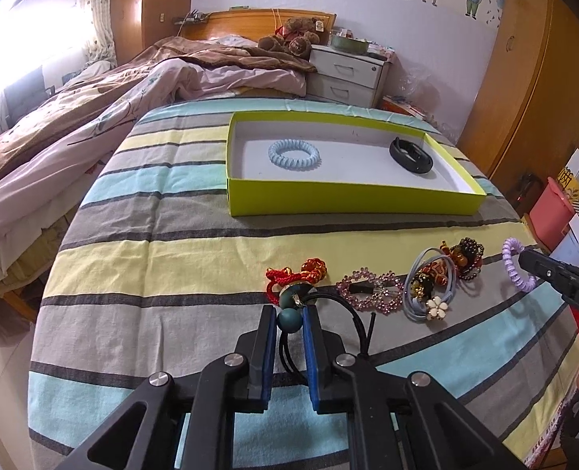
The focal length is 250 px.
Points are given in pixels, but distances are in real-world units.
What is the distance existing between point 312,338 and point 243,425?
63 millimetres

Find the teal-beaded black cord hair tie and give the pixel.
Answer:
(288,321)

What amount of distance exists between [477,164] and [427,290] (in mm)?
1154

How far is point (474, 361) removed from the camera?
0.400 ft

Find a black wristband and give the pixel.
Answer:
(412, 155)

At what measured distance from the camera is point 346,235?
0.619ft

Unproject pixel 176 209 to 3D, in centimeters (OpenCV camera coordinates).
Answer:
(-9.2, -2.2, 18.5)

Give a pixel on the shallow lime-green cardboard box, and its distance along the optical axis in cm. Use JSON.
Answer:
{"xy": [350, 203], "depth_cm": 19.6}

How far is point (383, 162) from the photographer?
27.9cm

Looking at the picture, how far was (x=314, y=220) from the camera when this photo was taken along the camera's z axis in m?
0.195

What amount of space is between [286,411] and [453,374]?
0.113 metres

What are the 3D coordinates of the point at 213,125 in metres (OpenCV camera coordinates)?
(-0.106, -0.154, 0.306)

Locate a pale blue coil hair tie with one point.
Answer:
(294, 156)

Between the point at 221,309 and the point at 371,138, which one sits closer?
the point at 221,309

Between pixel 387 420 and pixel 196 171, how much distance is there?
0.241 meters

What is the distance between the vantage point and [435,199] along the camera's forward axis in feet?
0.674

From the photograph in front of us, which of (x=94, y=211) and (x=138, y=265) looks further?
(x=94, y=211)

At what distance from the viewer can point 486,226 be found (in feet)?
0.764

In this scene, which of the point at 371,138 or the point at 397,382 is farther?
the point at 371,138

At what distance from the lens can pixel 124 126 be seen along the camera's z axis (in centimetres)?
47.1

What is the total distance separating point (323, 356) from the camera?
0.246 ft
